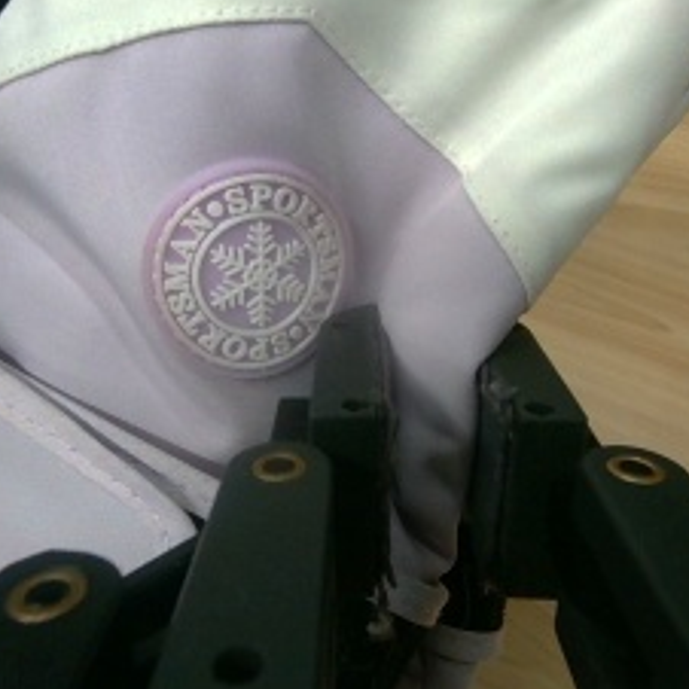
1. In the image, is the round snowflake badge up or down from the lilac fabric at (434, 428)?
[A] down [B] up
B
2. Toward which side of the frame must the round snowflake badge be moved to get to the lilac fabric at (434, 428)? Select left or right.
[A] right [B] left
A
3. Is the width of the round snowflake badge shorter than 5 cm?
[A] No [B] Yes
B
